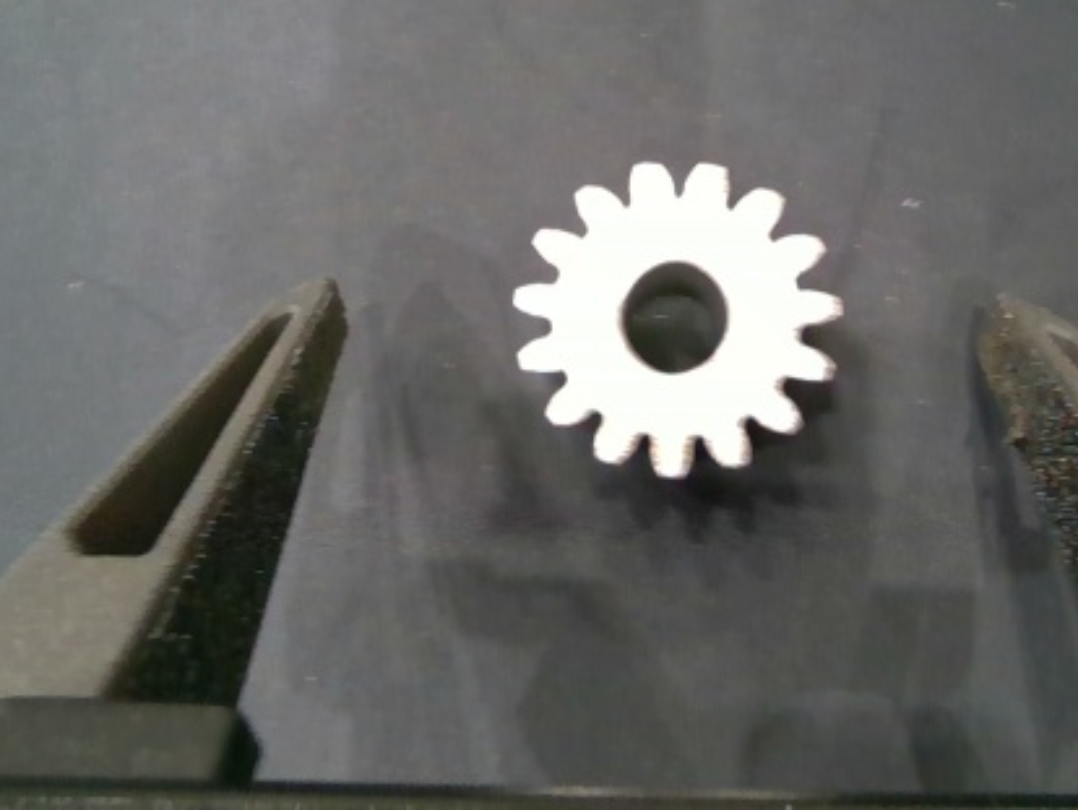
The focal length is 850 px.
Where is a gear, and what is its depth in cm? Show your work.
Pixel: (678, 246)
Edges: (677, 196), (677, 475)
Size in the image = 475 − 196 = 279 px
Actual size ≈ 3.7 cm
Distance = focal length × actual size ÷ size in the image = 850 × 3.7 ÷ 279 = 11.3 cm
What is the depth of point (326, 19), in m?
0.146
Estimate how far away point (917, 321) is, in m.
0.135
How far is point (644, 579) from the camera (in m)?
0.136
